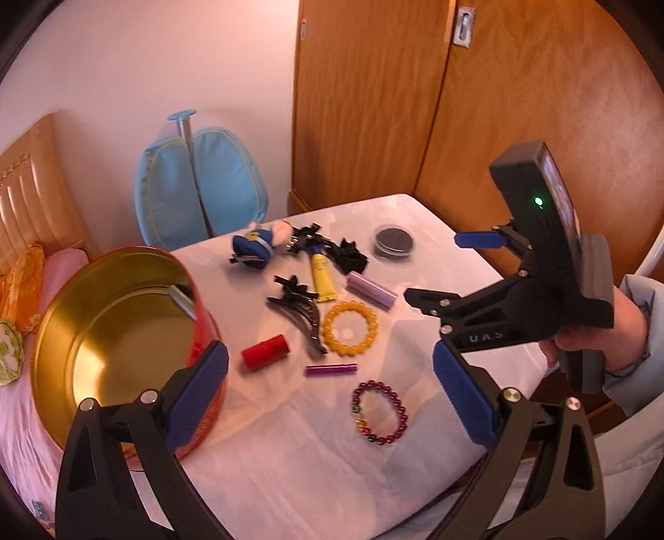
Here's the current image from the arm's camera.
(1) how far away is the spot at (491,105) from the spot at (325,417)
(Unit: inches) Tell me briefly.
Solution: Straight line: 22.5 inches.
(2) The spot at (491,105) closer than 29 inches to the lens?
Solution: yes
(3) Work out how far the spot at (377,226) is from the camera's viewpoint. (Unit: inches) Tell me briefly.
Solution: That's 18.9 inches.
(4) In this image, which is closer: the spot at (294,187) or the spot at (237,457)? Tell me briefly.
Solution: The spot at (237,457), I think.
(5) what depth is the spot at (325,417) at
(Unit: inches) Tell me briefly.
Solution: The spot at (325,417) sits about 9.6 inches away.
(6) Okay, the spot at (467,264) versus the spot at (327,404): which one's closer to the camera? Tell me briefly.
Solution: The nearer one is the spot at (327,404).
